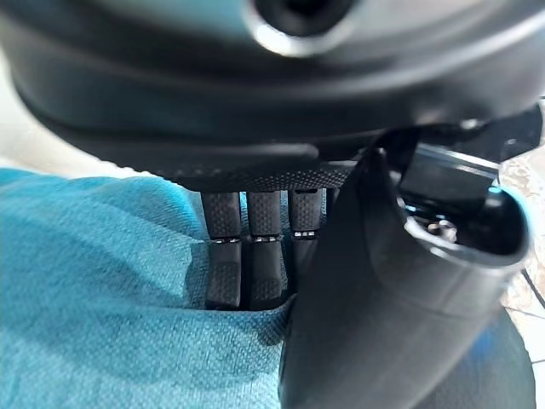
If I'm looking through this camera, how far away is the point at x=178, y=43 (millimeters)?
42 mm.
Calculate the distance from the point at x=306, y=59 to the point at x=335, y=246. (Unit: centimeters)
4.4 cm.
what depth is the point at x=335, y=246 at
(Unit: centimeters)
6.9 cm.
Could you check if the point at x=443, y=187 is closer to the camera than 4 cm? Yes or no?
No.
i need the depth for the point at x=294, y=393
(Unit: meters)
0.083 m.
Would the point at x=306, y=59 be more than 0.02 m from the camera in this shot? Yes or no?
Yes.
